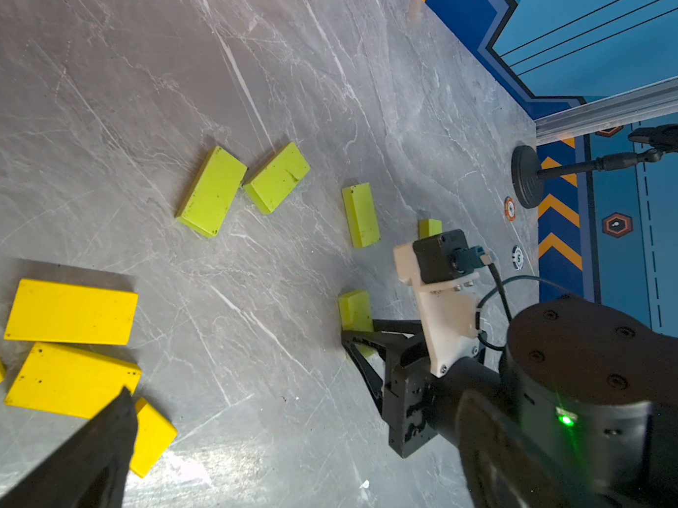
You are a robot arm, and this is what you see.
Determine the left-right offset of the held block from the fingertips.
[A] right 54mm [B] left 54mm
[A]
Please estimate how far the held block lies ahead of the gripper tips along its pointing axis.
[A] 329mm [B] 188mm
[B]
